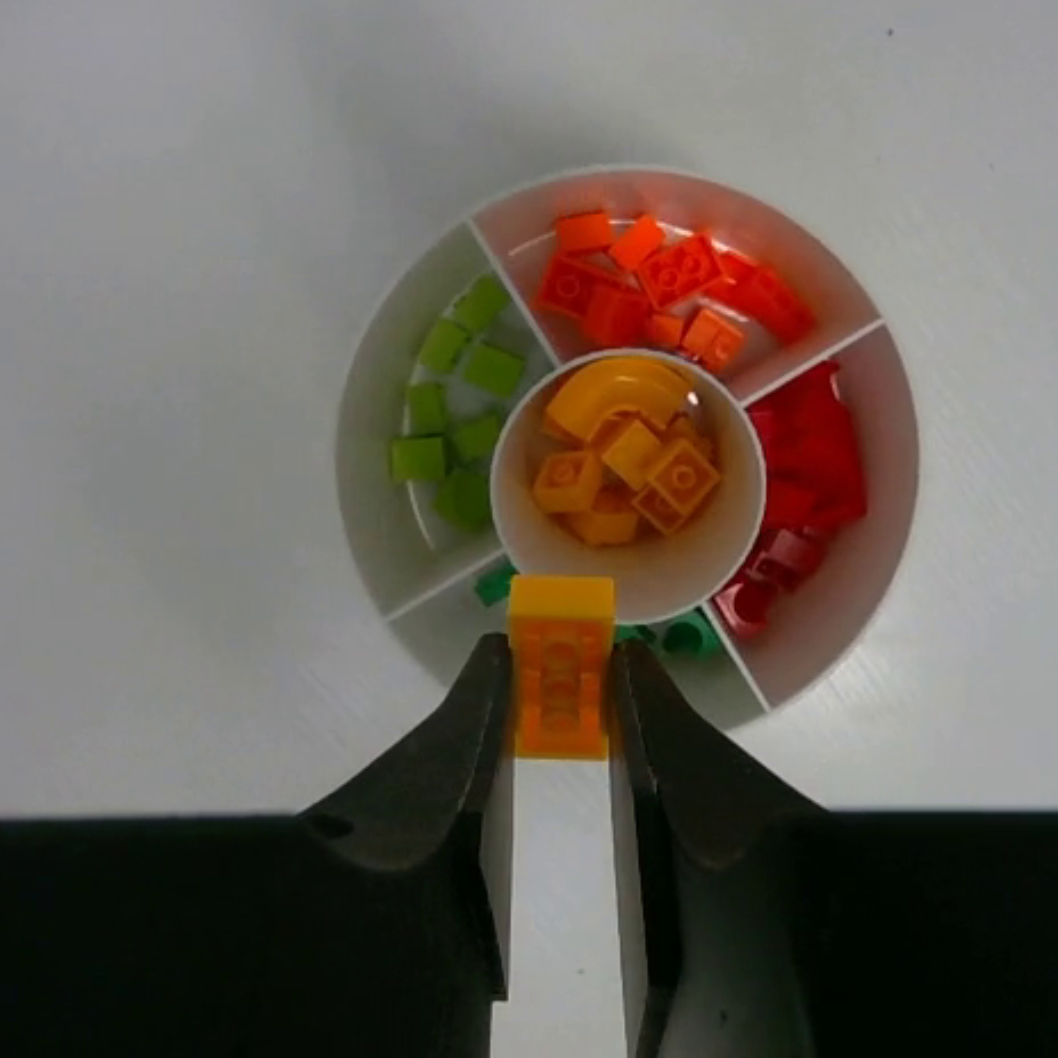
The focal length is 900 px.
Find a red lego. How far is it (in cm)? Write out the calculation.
Position in the image: (680, 270)
Edges: (644, 288), (715, 253)
Apparent size = sqrt((715 - 644)**2 + (288 - 253)**2) = 79 px
True size ~ 2.3 cm
Depth = focal length * true size / apparent size = 900 * 2.3 / 79 = 26.2 cm
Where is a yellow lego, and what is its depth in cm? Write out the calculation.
Position in the image: (568, 482)
Edges: (567, 452), (567, 511)
Apparent size = 511 - 452 = 59 px
True size ~ 1.8 cm
Depth = focal length * true size / apparent size = 900 * 1.8 / 59 = 27.5 cm
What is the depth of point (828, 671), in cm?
23.0
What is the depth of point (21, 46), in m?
0.294
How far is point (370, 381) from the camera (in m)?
0.239
